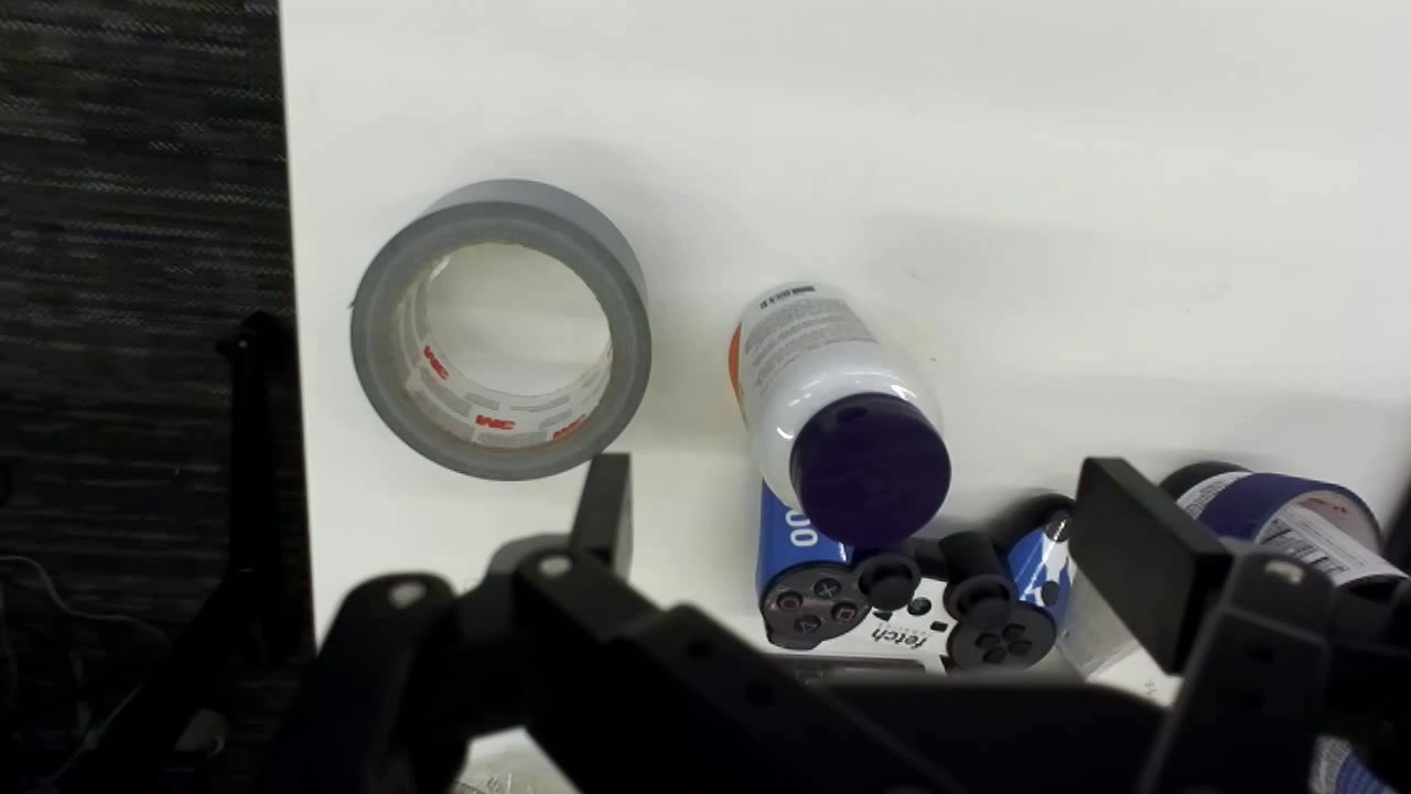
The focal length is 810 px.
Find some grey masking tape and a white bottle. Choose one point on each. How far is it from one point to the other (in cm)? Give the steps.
Grey masking tape: at (497, 433), depth ≈ 30.7 cm
White bottle: at (840, 415), depth ≈ 23.7 cm
Gap in the image plane ≈ 11.9 cm
Depth gap = 30.7 - 23.7 = 7.0 cm
Distance = √(gap in the image plane² + depth gap²) = √(11.9² + 7.0²) = 13.8 cm
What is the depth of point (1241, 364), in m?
0.36
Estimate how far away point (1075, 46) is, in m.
0.31
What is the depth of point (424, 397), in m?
0.29
